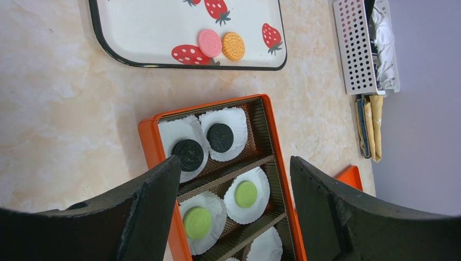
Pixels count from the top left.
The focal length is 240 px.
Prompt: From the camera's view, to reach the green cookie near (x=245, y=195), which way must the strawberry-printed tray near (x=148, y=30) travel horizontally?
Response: right

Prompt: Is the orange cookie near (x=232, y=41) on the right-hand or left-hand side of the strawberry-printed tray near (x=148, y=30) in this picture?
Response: right

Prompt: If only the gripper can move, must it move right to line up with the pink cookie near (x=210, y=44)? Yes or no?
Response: No

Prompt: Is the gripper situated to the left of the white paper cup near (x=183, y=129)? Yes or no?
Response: No

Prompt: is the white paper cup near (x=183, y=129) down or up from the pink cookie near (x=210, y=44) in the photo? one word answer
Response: down

